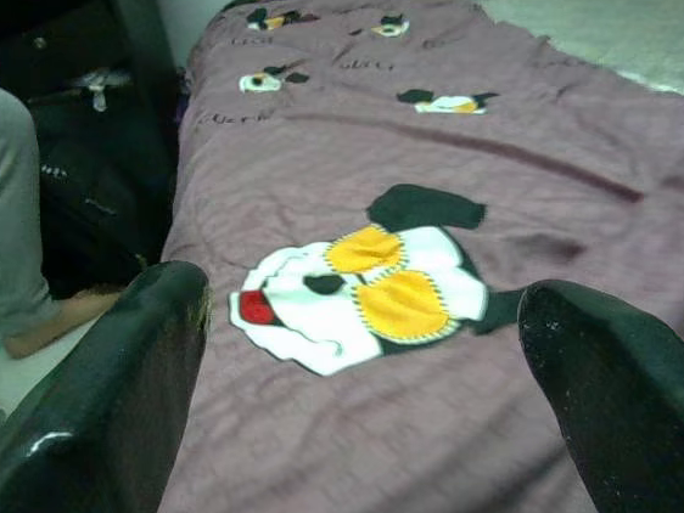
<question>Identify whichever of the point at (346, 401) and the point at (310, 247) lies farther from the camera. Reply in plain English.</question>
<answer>Between the point at (346, 401) and the point at (310, 247), the more distant from the lens is the point at (310, 247).</answer>
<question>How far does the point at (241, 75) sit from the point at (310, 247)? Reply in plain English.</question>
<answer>In the real scene, the point at (310, 247) and the point at (241, 75) are separated by 0.559m, point to point.</answer>
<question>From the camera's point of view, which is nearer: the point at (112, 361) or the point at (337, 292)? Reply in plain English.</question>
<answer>Depth-wise, of the point at (112, 361) and the point at (337, 292), the nearer is the point at (112, 361).</answer>
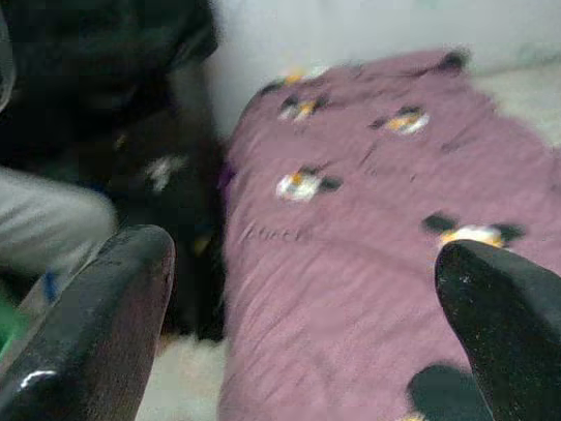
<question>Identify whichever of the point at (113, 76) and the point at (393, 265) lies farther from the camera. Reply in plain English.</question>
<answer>Between the point at (113, 76) and the point at (393, 265), the more distant from the lens is the point at (113, 76).</answer>
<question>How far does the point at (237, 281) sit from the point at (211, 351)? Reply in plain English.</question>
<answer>In the real scene, the point at (211, 351) and the point at (237, 281) are separated by 0.456m, point to point.</answer>
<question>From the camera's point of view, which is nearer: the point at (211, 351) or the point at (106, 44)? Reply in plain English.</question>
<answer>Depth-wise, of the point at (211, 351) and the point at (106, 44), the nearer is the point at (106, 44).</answer>
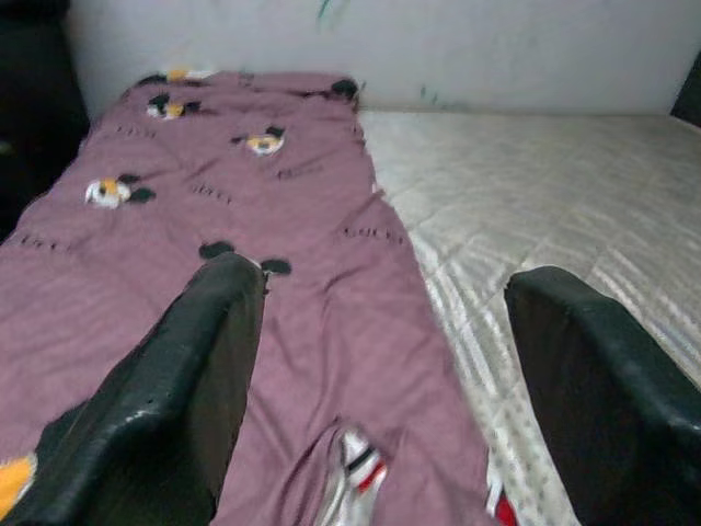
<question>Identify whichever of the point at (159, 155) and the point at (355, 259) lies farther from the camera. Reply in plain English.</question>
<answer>Between the point at (159, 155) and the point at (355, 259), the more distant from the lens is the point at (159, 155).</answer>
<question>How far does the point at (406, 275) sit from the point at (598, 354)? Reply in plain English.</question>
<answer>In the real scene, the point at (598, 354) and the point at (406, 275) are separated by 0.592m, point to point.</answer>
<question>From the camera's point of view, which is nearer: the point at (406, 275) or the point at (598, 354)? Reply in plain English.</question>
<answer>Depth-wise, of the point at (406, 275) and the point at (598, 354), the nearer is the point at (598, 354).</answer>
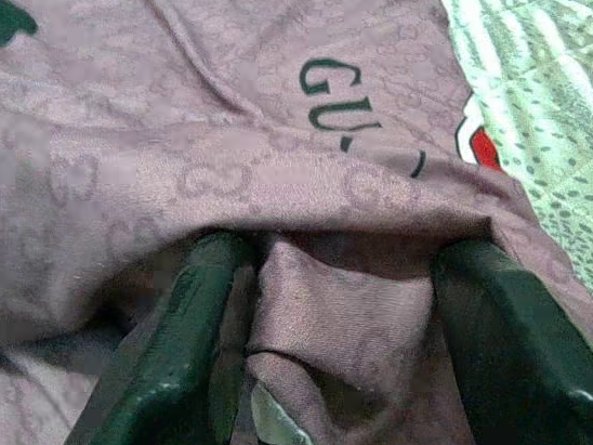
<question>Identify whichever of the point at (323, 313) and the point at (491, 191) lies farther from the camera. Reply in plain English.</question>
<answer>Between the point at (323, 313) and the point at (491, 191), the more distant from the lens is the point at (491, 191).</answer>
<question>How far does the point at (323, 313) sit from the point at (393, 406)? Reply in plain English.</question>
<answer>In the real scene, the point at (393, 406) and the point at (323, 313) are separated by 0.026m, point to point.</answer>
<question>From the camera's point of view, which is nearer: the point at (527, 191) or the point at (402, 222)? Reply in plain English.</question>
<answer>Depth-wise, of the point at (527, 191) and the point at (402, 222), the nearer is the point at (402, 222).</answer>
